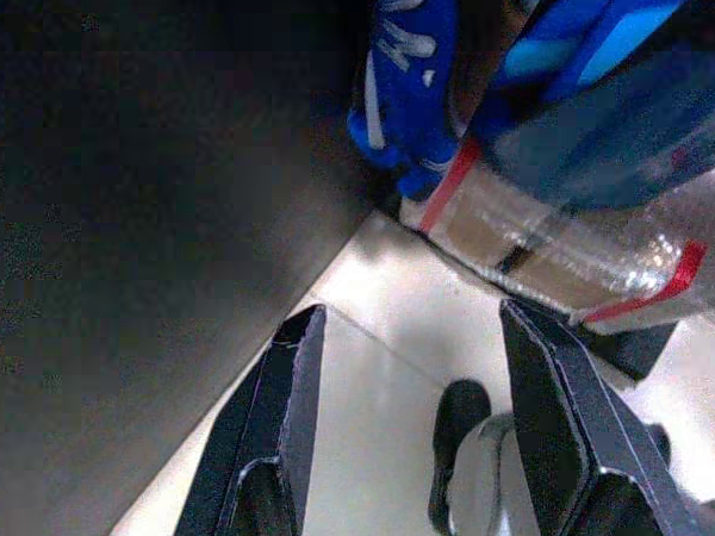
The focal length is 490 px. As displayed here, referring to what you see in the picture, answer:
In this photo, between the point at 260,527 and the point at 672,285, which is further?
the point at 672,285

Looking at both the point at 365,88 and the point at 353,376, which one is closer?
the point at 365,88

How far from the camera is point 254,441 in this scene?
0.073 m

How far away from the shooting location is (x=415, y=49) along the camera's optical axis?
0.257m

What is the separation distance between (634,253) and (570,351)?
1.376 ft

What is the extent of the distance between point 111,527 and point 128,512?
0.021 m

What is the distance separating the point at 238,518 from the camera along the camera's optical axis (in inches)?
2.56

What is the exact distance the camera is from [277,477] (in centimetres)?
7.0

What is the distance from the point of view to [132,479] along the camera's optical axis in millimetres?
531

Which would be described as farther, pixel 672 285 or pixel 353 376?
pixel 353 376

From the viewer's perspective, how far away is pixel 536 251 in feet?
1.648

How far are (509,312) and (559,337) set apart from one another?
0.053 feet

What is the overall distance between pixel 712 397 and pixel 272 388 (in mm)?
742

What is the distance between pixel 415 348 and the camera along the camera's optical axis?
0.650m

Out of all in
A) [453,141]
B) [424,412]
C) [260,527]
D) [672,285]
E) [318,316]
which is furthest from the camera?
[424,412]

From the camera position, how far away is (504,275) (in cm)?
58.2

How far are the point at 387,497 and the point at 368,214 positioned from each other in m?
0.370

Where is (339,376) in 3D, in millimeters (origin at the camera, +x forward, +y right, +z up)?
(636, -24, -143)

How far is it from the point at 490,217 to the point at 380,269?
20.4 centimetres

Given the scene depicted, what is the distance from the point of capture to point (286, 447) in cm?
7.3

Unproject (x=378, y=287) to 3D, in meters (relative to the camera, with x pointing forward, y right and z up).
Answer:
(0.669, 0.028, -0.027)

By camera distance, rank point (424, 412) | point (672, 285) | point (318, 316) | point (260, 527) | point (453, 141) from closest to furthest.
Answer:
point (260, 527) → point (318, 316) → point (453, 141) → point (672, 285) → point (424, 412)

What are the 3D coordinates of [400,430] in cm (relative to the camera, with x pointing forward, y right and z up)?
(61.9, 5.5, -20.7)
